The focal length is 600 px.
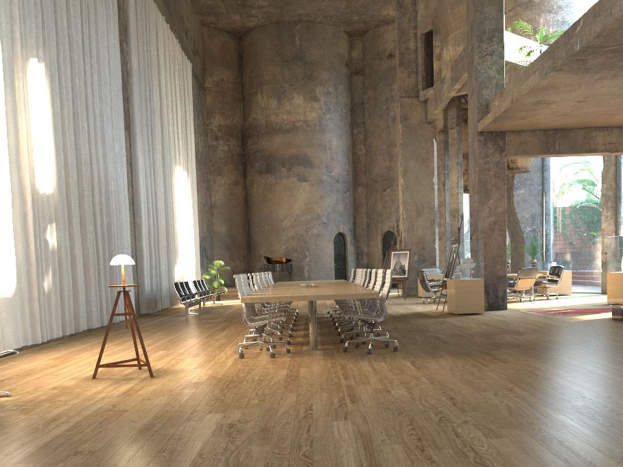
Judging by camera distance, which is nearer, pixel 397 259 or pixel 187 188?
pixel 397 259

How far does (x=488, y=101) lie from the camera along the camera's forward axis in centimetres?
1332

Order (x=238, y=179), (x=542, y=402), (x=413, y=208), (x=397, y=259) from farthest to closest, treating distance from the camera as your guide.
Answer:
(x=238, y=179) > (x=413, y=208) > (x=397, y=259) > (x=542, y=402)

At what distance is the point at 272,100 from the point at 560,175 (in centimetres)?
1904

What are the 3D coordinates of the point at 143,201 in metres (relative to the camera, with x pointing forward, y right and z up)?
(15.45, -4.21, 0.77)

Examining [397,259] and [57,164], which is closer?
[57,164]

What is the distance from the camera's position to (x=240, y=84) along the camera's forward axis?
2872 cm

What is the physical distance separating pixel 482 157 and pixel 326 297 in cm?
760

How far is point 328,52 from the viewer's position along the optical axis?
2750 cm

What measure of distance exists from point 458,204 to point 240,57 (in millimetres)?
14284

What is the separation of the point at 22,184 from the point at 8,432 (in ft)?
19.0

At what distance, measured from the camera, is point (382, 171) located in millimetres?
27572

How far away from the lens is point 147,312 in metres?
15.2

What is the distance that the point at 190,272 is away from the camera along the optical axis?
808 inches

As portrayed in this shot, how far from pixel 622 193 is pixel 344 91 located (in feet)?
46.1

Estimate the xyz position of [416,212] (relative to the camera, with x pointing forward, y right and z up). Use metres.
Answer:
(20.16, 3.48, 0.66)

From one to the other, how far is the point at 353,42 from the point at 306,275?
1104cm

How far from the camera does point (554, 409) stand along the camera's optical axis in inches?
164

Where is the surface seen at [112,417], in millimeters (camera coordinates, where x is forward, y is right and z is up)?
(4420, -1497, -1383)

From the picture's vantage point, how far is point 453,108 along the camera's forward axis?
19522 millimetres

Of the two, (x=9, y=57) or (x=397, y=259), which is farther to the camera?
(x=397, y=259)

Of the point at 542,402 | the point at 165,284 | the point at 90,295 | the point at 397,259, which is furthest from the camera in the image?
the point at 397,259

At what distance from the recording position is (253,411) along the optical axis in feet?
14.7
